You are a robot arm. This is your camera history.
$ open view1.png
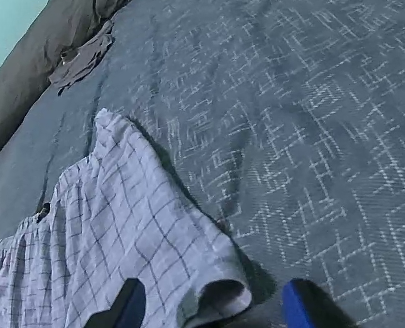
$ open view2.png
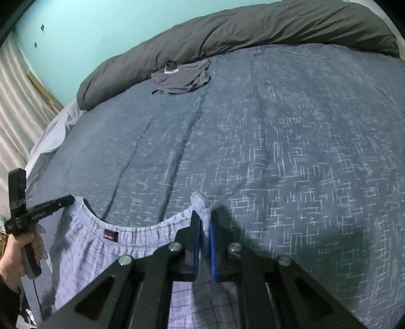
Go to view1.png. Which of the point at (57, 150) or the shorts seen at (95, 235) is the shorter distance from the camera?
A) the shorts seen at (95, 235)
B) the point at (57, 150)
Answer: A) the shorts seen at (95, 235)
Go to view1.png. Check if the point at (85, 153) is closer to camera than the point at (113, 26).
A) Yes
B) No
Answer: A) Yes
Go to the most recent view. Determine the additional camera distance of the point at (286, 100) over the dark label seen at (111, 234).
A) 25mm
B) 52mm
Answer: B) 52mm
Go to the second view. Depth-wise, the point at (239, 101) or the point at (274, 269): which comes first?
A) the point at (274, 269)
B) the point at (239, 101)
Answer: A) the point at (274, 269)
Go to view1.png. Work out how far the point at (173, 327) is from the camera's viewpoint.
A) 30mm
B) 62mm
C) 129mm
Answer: C) 129mm
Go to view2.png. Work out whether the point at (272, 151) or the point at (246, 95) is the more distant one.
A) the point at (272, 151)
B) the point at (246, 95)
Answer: B) the point at (246, 95)
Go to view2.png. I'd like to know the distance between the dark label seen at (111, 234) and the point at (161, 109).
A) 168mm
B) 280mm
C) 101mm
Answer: B) 280mm
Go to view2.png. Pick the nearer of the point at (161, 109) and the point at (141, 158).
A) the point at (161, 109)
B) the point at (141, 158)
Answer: B) the point at (141, 158)
